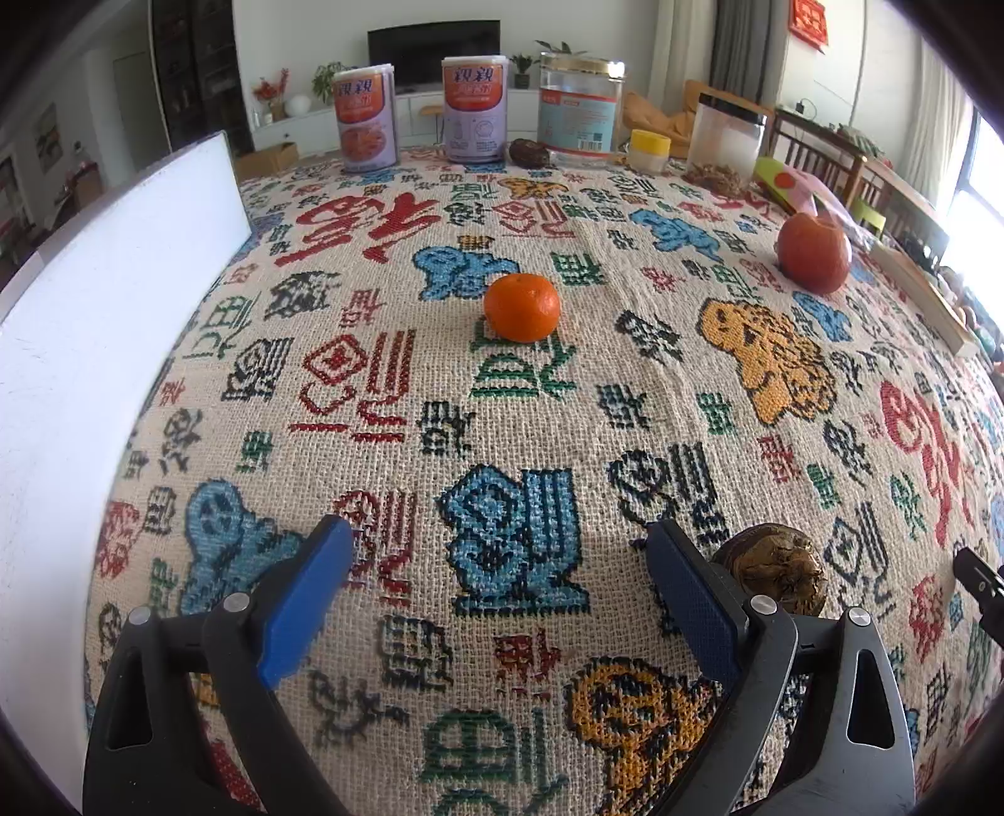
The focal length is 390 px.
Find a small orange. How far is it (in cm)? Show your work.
Location: (521, 304)
Edges: (484, 307), (560, 307)
Size in pixels = 560 - 484 = 76 px
True size ≈ 3.2 cm
Depth = focal length * true size / size in pixels = 390 * 3.2 / 76 = 16.4 cm
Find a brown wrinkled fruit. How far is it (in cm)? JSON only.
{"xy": [528, 154], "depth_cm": 32.0}
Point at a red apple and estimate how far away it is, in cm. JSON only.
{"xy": [807, 259], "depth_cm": 20.1}
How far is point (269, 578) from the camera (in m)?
0.07
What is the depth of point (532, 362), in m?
0.16
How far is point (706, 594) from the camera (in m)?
0.07
